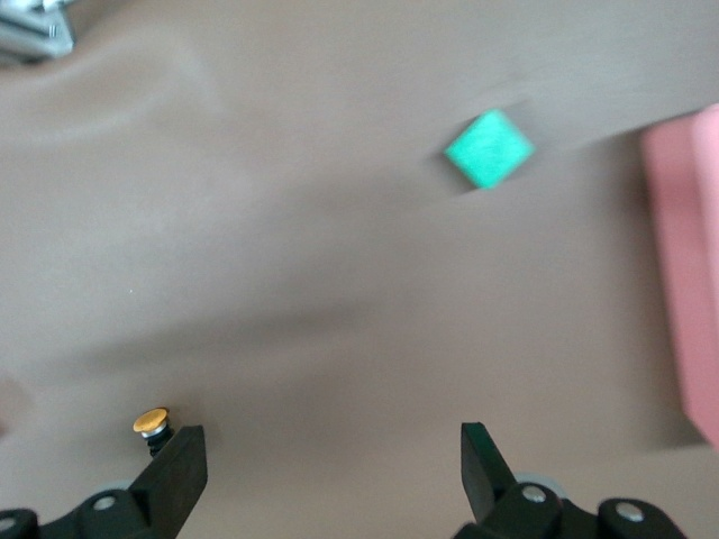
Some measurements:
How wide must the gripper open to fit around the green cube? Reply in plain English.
The real width of the green cube is roughly 5.5 cm.
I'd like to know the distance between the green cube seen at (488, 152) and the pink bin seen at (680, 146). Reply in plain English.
The green cube seen at (488, 152) and the pink bin seen at (680, 146) sit about 14.9 cm from each other.
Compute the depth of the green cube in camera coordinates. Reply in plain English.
From the lens, the green cube is about 36.6 cm away.
